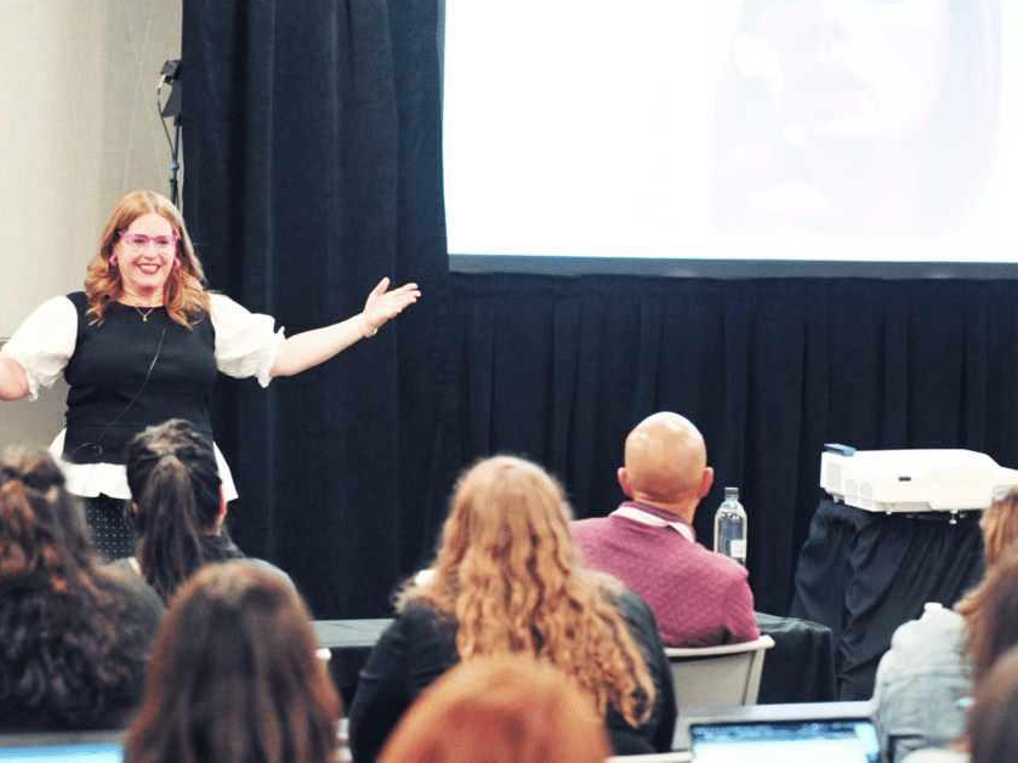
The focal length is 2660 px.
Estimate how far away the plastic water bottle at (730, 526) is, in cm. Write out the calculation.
Edges: (732, 486), (731, 558)
Actual size: about 22.1 cm
Size in the image = sqrt((732 - 731)^2 + (558 - 486)^2) = 72 px
Depth = focal length * actual size / size in the image = 2660 * 22.1 / 72 = 816.5 cm
